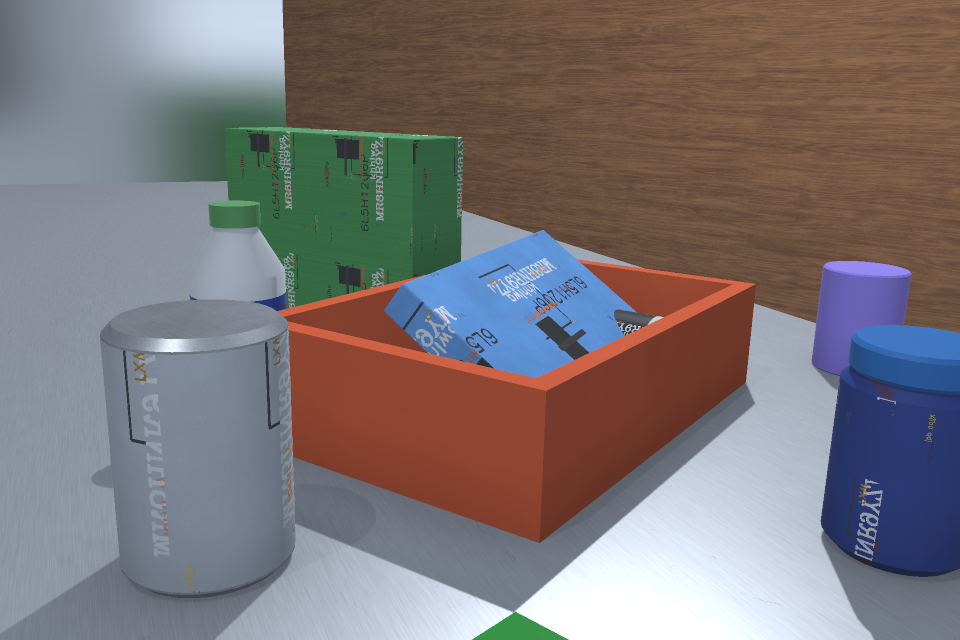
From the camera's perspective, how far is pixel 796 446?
1.724ft

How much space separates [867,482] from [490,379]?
172mm

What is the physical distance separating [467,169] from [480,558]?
4.545m

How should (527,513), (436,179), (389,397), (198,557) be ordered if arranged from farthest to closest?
(436,179) > (389,397) > (527,513) > (198,557)

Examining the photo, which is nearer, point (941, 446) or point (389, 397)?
point (941, 446)

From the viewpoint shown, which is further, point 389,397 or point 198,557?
point 389,397

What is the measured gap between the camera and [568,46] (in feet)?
14.034

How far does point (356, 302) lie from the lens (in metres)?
0.552

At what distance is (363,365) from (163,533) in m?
0.137

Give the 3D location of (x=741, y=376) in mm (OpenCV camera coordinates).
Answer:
(191, 41, 632)

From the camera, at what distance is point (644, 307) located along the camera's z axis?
66.5 cm

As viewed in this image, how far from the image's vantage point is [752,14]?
3.674m

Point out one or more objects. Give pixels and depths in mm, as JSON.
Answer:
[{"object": "can", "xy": [200, 444], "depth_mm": 334}, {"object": "jar", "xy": [897, 452], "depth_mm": 368}]

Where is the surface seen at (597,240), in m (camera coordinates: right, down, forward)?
(0.594, -0.402, 4.369)

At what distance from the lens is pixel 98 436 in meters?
0.515

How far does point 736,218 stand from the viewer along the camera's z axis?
3.879 m

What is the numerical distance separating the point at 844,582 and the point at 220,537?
266 millimetres

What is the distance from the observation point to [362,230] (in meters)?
0.667
